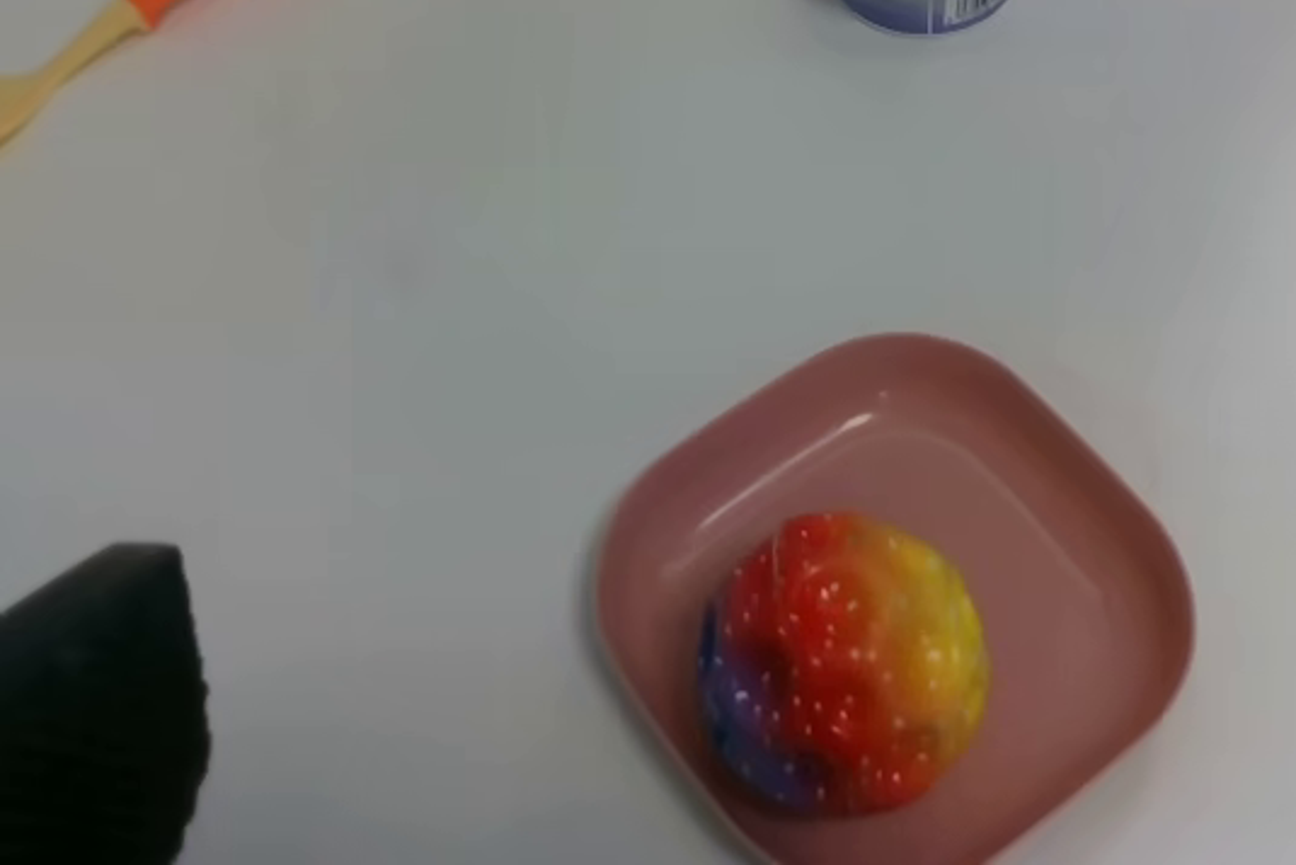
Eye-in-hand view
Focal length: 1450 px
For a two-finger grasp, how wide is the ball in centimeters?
6.6 cm
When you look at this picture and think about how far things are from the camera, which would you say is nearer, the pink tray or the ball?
the ball
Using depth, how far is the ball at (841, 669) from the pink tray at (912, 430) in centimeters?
11.0 cm
